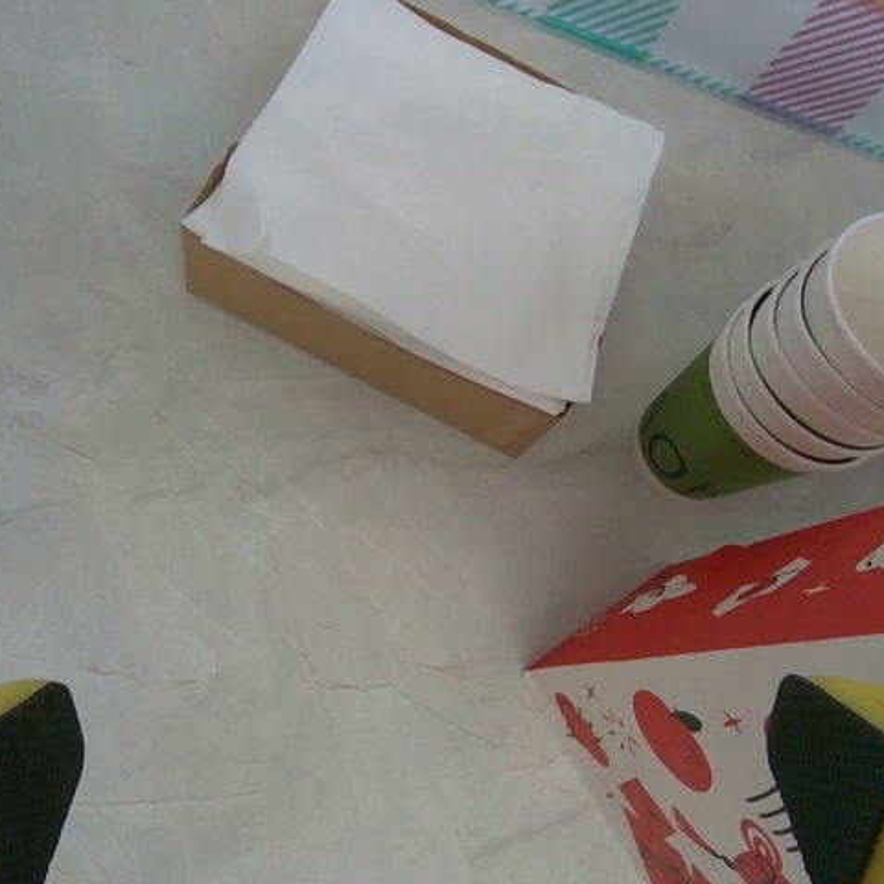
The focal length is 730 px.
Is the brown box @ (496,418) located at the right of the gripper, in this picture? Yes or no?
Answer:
Yes
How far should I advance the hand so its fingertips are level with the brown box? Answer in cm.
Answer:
27.4 cm
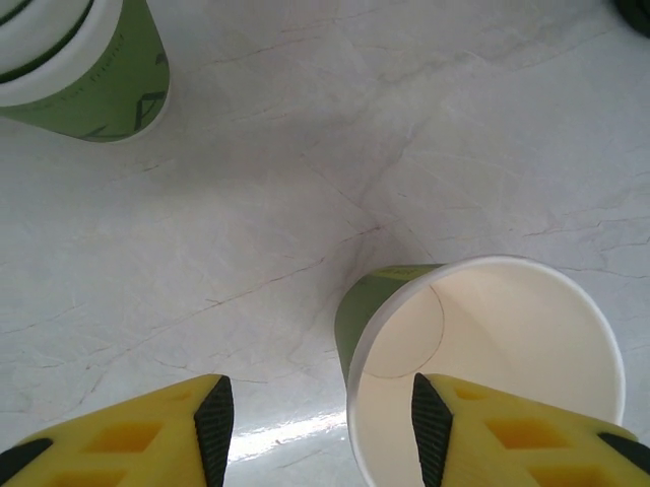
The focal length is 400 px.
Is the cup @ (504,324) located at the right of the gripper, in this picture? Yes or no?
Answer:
Yes
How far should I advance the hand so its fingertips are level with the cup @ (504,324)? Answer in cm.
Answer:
7.2 cm
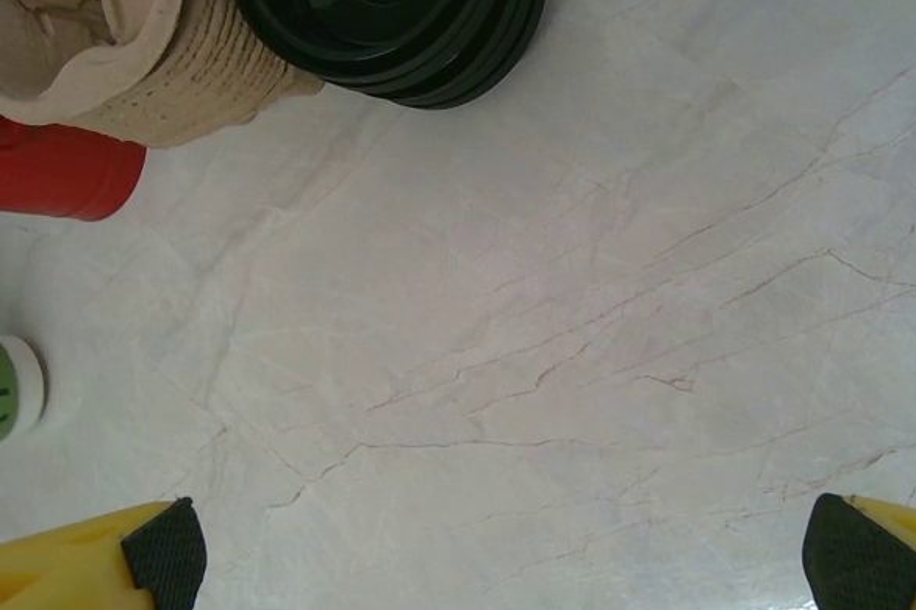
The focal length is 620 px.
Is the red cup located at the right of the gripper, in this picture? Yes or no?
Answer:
No
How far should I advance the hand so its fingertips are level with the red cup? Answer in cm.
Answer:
23.2 cm
